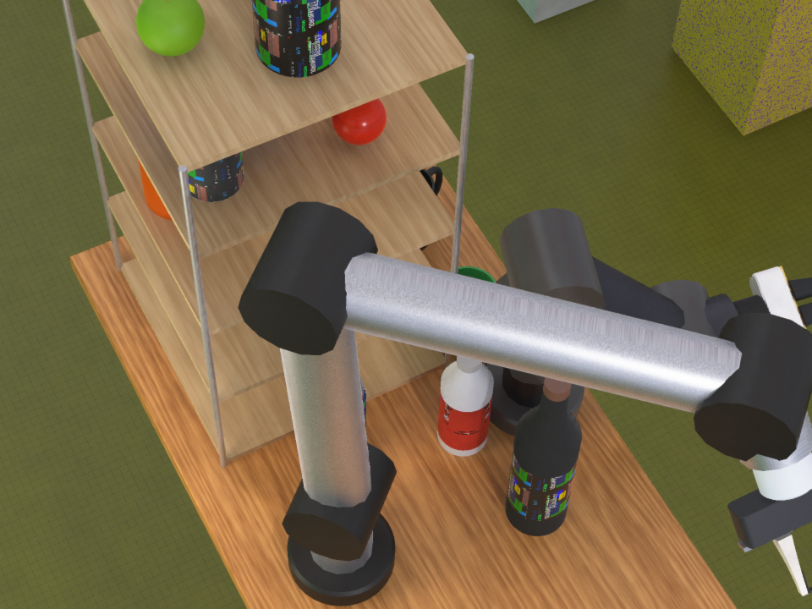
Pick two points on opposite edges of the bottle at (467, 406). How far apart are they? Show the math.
Actual size ~ 6.1 cm
Opposite edges: (439, 404), (490, 409)
Size in pixels = sqrt((490 - 439)**2 + (409 - 404)**2) = 51 px
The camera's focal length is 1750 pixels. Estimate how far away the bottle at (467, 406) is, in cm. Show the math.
Depth = focal length * actual size / size in pixels = 1750 * 6.1 / 51 = 209.3 cm
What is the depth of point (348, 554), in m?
1.974
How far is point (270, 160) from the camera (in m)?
1.889
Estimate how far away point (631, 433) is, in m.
3.230
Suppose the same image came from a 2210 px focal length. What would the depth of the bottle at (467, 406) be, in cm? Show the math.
Depth = focal length * actual size / size in pixels = 2210 * 6.1 / 51 = 264.3 cm
